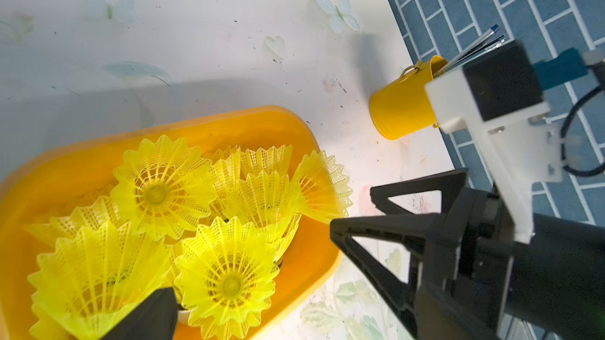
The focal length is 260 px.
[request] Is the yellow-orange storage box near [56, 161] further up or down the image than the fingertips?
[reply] Up.
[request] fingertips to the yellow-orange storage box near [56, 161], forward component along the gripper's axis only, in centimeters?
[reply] 7.3 centimeters.
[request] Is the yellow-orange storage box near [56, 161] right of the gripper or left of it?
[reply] Left.
